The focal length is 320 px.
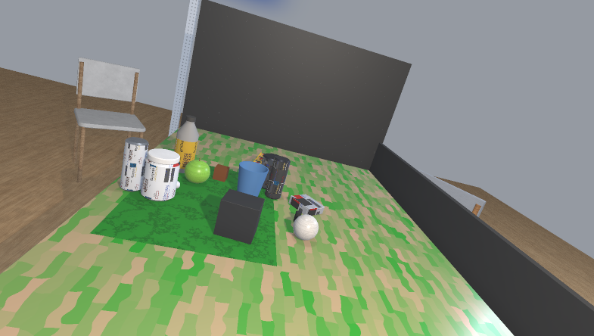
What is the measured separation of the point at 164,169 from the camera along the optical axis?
0.79 metres

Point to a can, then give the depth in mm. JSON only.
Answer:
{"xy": [133, 163], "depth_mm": 805}

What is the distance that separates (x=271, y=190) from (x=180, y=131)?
0.34 metres

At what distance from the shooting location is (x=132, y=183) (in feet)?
2.70

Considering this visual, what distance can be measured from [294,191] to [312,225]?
0.34 m

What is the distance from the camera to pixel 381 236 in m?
0.99

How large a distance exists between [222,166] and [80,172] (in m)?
1.86

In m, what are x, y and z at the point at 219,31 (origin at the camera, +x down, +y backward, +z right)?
(-0.610, -1.434, -0.345)

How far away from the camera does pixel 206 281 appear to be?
23.71 inches

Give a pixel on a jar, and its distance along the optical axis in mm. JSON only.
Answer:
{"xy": [160, 175], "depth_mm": 796}

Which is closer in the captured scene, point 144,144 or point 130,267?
point 130,267

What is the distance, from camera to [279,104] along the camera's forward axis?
1562 mm

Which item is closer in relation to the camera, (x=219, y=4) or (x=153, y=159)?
(x=153, y=159)

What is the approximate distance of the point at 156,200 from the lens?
82.2 cm

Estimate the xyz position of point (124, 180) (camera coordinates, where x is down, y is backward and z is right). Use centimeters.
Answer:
(3.2, -81.8, -43.8)

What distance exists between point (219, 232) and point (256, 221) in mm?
94

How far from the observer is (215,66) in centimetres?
148.0

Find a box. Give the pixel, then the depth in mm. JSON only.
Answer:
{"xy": [306, 204], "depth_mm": 996}

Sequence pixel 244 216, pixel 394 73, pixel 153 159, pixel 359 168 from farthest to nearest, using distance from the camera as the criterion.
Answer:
pixel 359 168 > pixel 394 73 > pixel 153 159 > pixel 244 216

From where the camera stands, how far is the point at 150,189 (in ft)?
2.64
